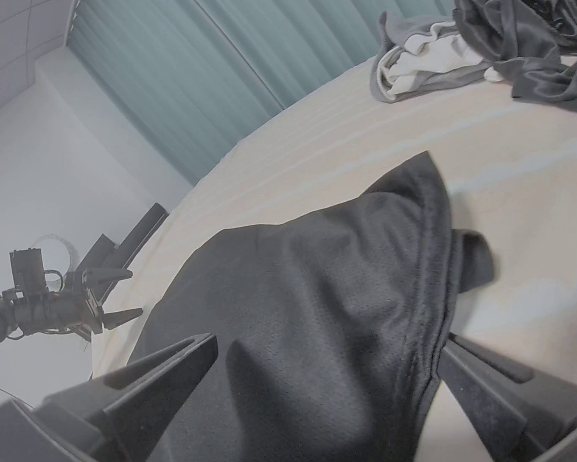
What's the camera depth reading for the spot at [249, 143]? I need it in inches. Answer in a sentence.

Measured from the camera, the spot at [249, 143] is 37.6 inches away.

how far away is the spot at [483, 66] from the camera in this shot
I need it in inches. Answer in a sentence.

From the look of it, the spot at [483, 66] is 5.3 inches from the camera.

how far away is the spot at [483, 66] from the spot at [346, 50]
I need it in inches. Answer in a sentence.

The estimated distance from the spot at [483, 66] to the spot at [346, 50] is 50.6 inches.

